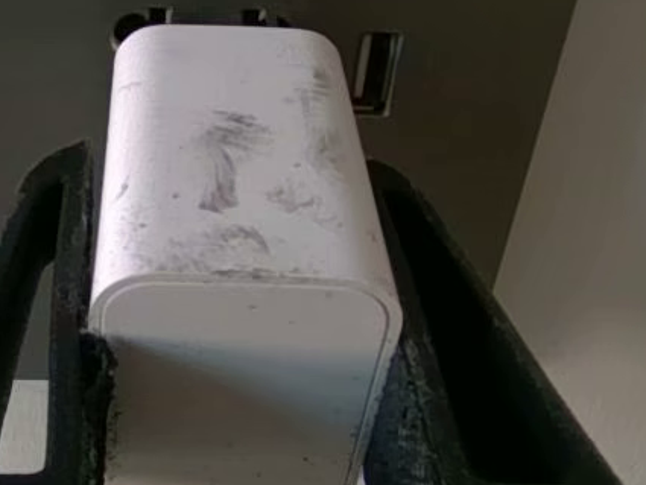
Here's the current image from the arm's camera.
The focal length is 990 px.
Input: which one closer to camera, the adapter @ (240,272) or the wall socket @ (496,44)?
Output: adapter
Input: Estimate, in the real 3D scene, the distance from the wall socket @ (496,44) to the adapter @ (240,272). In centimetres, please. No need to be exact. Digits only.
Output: 7
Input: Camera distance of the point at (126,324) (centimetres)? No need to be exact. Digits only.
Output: 9
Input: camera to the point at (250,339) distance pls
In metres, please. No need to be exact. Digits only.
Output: 0.10
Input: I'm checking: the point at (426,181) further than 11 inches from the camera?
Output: no
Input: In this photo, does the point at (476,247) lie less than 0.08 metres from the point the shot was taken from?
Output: no
